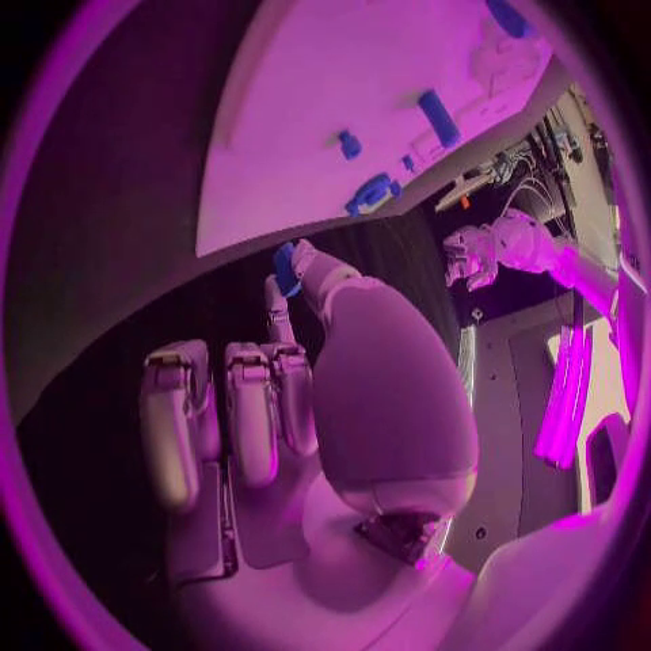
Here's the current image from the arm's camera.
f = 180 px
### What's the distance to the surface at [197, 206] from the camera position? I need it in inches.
4.0 in

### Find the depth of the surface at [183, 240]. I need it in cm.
12.1 cm

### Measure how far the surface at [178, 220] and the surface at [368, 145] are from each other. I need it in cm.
16.7 cm

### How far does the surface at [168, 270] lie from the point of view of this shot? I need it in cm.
13.7 cm

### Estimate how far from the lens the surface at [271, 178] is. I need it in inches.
4.7 in

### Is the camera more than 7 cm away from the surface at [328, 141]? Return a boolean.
true

